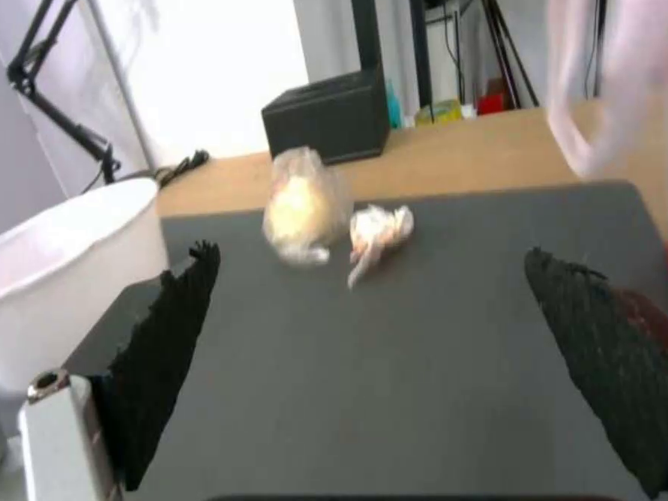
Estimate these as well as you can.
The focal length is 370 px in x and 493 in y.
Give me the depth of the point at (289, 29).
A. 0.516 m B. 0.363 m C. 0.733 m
C. 0.733 m
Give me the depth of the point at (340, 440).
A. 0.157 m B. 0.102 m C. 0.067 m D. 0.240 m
D. 0.240 m
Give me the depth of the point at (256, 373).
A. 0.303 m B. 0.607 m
A. 0.303 m
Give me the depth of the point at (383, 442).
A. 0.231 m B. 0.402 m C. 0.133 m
A. 0.231 m
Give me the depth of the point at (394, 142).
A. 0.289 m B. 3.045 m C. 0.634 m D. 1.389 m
C. 0.634 m
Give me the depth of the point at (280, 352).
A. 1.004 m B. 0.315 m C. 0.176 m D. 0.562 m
B. 0.315 m
